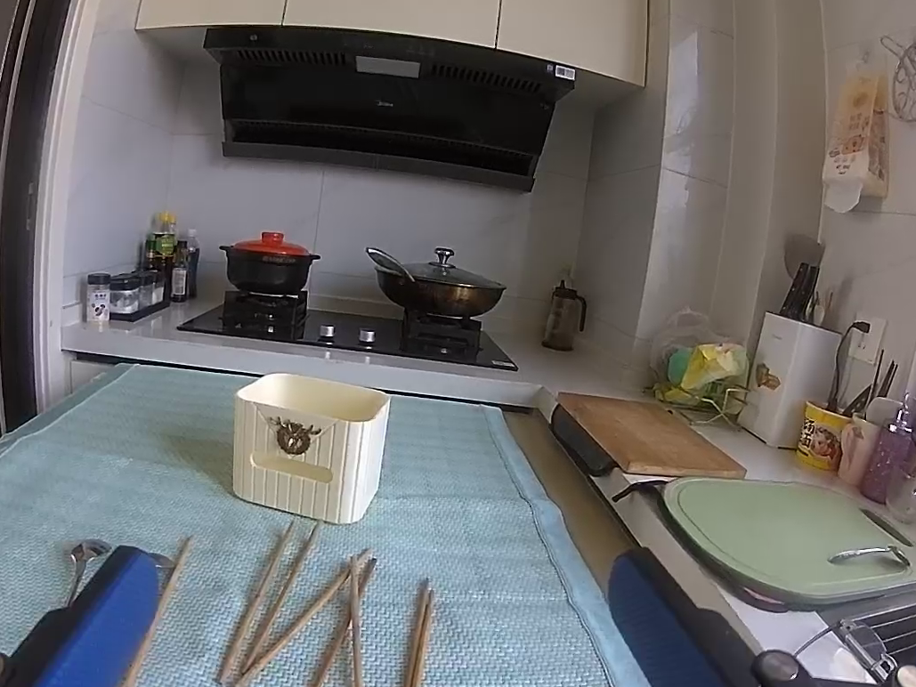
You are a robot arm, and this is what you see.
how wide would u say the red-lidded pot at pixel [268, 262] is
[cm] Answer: The red-lidded pot at pixel [268, 262]: about 20.7 cm.
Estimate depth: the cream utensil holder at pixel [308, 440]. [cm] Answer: The camera is 58.7 cm from the cream utensil holder at pixel [308, 440].
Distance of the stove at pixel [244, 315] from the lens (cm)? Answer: I'd estimate 129.4 cm.
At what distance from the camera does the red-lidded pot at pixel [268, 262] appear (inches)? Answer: I'd say 49.7 in.
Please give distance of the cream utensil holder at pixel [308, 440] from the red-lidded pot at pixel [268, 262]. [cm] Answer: Close to 78.6 cm.
